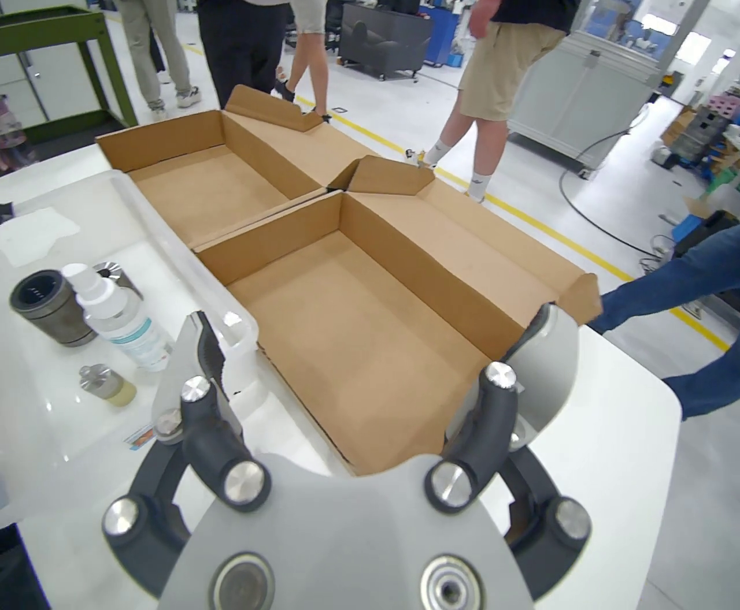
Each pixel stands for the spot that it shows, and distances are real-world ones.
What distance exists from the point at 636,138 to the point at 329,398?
530.7 centimetres

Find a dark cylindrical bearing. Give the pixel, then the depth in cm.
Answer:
(50, 310), 24.3 cm

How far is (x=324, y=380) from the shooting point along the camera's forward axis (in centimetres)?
29.6

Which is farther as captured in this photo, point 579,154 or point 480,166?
point 579,154

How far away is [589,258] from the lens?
1513mm

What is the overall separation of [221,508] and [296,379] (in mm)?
248

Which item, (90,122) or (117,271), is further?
(90,122)

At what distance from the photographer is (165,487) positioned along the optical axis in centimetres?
7.5

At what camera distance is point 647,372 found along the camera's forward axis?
35.5 cm

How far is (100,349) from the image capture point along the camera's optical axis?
0.946ft

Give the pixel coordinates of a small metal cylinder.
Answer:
(106,385)

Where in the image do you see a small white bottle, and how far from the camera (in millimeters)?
[125, 324], 219 millimeters

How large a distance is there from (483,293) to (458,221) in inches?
9.37

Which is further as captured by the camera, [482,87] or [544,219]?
[544,219]

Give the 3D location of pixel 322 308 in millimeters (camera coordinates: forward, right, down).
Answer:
(352, -47, 17)

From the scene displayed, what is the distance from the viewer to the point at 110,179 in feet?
1.025

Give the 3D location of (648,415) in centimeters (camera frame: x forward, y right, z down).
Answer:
(31.8, 37.1, 15.3)

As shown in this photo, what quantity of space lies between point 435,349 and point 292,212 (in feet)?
0.815

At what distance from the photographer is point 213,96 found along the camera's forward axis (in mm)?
2164

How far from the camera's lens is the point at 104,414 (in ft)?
0.832
